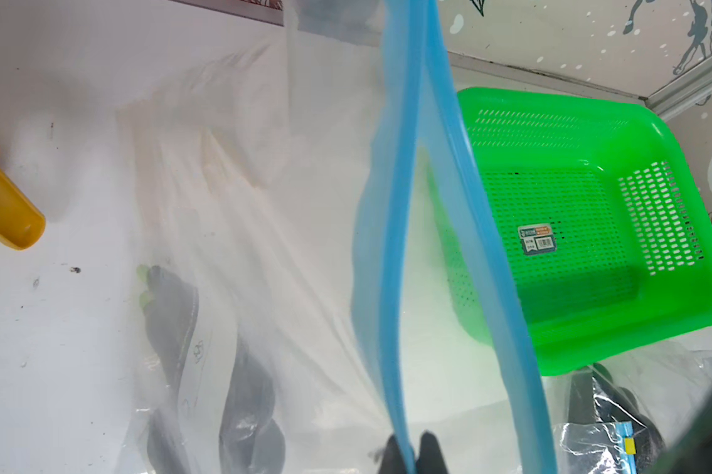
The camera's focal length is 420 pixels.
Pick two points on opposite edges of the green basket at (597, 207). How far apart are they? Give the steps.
Physical size: about 26.1 cm
Edges: (564, 95), (641, 345)
Apparent size = sqrt((641 - 564)^2 + (345 - 95)^2) = 262 px
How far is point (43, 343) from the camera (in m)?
0.30
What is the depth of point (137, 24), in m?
0.40
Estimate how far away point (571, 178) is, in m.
0.59
